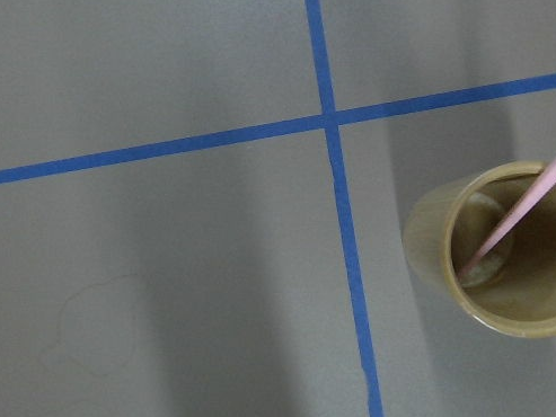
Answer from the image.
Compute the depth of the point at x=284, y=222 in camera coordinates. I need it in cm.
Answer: 38.2
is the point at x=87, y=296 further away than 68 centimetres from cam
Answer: Nope
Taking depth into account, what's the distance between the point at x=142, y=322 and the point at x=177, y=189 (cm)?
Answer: 10.4
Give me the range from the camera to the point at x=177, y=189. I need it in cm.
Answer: 39.0
